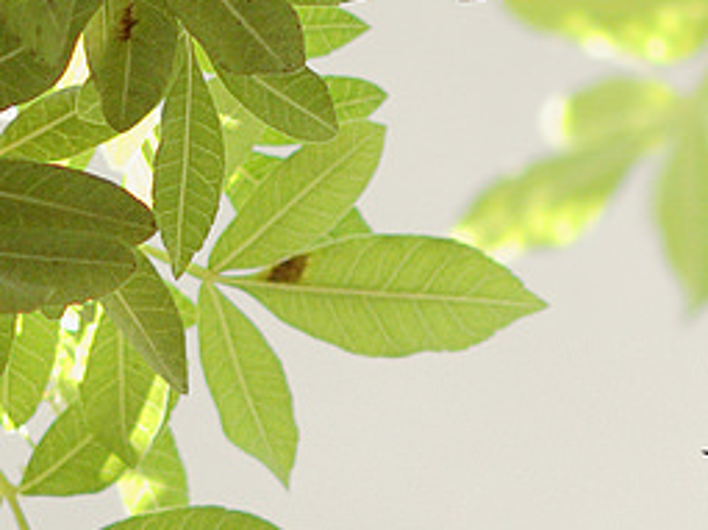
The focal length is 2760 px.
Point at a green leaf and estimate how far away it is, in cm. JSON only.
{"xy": [395, 295], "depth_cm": 41.3}
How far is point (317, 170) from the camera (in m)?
0.412
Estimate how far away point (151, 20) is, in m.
0.354
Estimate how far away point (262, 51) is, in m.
0.351
